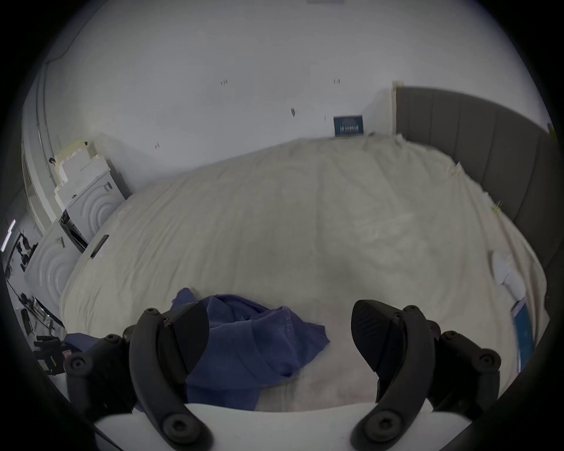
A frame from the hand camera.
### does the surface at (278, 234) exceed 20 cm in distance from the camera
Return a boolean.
true

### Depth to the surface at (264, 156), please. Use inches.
29.4

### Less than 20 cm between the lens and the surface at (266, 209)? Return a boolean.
false

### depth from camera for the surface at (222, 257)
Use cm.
31.8

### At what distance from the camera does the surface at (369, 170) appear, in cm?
43.5

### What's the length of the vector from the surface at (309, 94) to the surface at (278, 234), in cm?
85.4

